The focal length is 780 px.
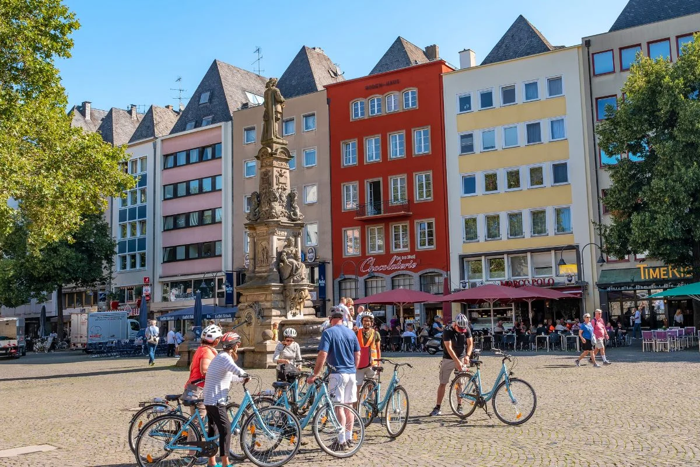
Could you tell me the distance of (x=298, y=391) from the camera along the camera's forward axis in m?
10.9

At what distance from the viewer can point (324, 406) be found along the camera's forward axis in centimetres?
889

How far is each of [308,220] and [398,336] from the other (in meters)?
17.2

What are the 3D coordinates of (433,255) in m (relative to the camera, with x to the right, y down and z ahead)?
(4.82, 1.30, 44.97)

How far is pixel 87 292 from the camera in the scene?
6462 centimetres

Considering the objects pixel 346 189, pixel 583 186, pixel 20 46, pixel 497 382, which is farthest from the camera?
pixel 346 189

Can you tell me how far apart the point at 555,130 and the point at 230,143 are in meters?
23.6

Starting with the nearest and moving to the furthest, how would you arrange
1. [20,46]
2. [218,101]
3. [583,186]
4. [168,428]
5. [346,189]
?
1. [168,428]
2. [20,46]
3. [583,186]
4. [346,189]
5. [218,101]

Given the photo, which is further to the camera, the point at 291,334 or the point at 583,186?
the point at 583,186

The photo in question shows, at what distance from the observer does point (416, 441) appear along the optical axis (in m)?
9.91

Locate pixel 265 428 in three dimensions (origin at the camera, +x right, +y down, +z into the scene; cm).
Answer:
(-93, 215, 856)

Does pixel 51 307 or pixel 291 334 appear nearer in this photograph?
pixel 291 334

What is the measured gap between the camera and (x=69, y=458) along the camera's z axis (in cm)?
929

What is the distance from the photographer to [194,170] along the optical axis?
57750 millimetres

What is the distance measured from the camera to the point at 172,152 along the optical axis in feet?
196

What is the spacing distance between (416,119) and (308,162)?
833 cm

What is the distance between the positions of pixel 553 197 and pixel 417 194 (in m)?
8.15

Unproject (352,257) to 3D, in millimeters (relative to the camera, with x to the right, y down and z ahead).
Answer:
(126, 1494, 47906)

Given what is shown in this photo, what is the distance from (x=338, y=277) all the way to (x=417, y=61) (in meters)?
15.6

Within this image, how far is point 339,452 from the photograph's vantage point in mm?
8891

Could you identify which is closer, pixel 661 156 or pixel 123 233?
pixel 661 156

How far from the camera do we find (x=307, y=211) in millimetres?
50469

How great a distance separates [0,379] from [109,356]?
15.0 m
